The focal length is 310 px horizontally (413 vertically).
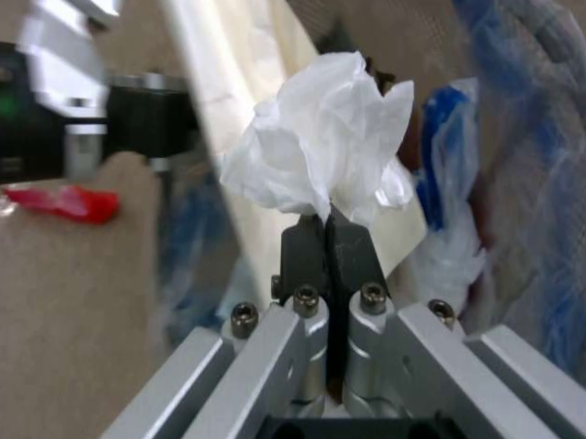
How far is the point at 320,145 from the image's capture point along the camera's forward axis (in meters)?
0.128

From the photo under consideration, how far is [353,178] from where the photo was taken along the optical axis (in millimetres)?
133

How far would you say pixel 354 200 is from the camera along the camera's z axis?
135mm

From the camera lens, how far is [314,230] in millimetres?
126

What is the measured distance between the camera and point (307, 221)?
5.15 inches

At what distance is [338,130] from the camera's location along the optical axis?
12.9 cm
